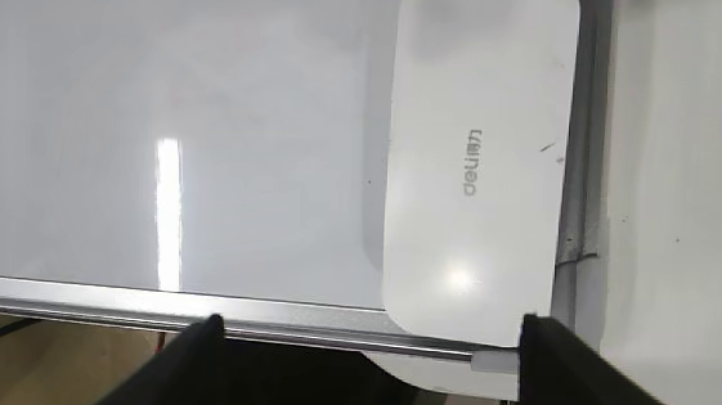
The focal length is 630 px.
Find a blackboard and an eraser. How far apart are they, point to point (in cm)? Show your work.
Blackboard: at (153, 111), depth ≈ 29.1 cm
Eraser: at (479, 156), depth ≈ 22.0 cm
Difference across the image ≈ 14.1 cm
Depth difference = 29.1 - 22.0 = 7.1 cm
Distance = √(difference across the image² + depth difference²) = √(14.1² + 7.1²) = 15.8 cm
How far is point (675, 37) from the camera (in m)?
0.237
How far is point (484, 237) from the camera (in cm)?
22.3
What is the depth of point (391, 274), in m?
0.237
